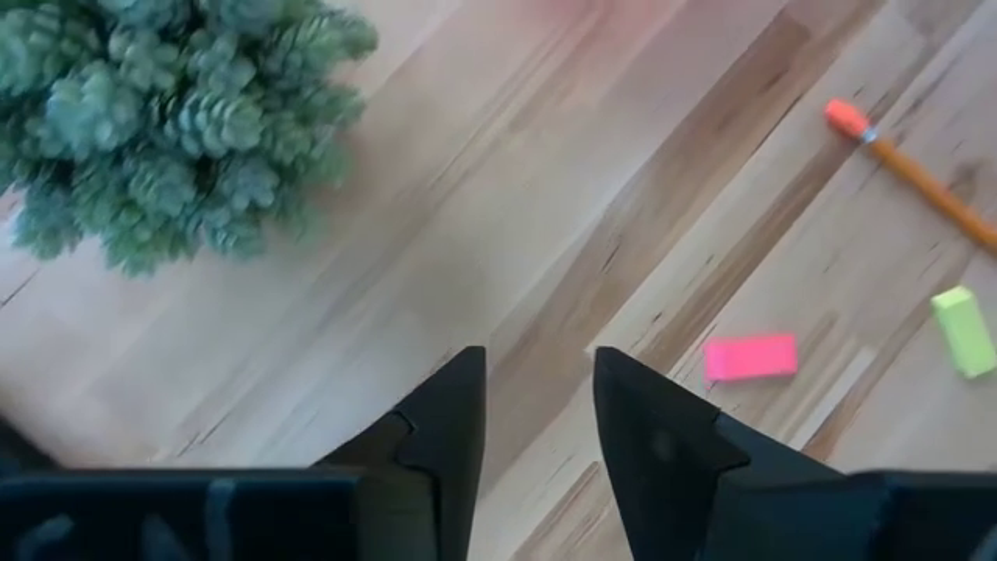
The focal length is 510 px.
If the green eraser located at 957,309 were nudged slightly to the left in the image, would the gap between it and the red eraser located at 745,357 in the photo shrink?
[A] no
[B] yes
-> [B]
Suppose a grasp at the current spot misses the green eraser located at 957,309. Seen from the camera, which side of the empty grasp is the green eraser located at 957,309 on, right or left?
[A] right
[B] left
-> [A]
